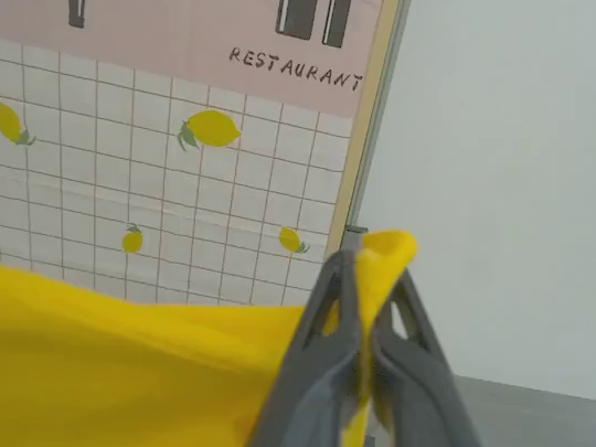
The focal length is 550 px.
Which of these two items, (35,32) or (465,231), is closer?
(35,32)

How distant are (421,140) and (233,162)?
0.316 m

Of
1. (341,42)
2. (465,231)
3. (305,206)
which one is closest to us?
(341,42)

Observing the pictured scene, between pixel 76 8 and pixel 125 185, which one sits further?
pixel 125 185

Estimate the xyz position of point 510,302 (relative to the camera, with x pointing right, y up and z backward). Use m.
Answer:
(0.403, -0.151, -1.005)

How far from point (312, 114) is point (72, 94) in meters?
0.325

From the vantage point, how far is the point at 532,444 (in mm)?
1043

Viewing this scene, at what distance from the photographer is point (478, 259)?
973 millimetres

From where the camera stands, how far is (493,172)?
0.896 metres

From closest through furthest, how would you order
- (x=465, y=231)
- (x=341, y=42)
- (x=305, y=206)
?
(x=341, y=42), (x=305, y=206), (x=465, y=231)

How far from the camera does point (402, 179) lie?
91.9cm

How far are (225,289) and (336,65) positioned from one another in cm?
38.3

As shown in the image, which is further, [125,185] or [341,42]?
[125,185]

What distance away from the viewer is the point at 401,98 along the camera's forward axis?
856 millimetres

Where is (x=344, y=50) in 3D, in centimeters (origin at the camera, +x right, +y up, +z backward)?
(6.1, 22.2, -69.4)

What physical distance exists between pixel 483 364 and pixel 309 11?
76.7cm

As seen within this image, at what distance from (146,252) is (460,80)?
1.815 ft

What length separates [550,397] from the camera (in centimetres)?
110.3

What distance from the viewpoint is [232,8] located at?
0.688m

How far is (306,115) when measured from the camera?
2.410 feet

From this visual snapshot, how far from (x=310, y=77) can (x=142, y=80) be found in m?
0.223

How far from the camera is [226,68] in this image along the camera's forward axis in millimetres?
720

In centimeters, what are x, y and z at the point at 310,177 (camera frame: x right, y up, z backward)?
(2.0, 6.5, -77.1)
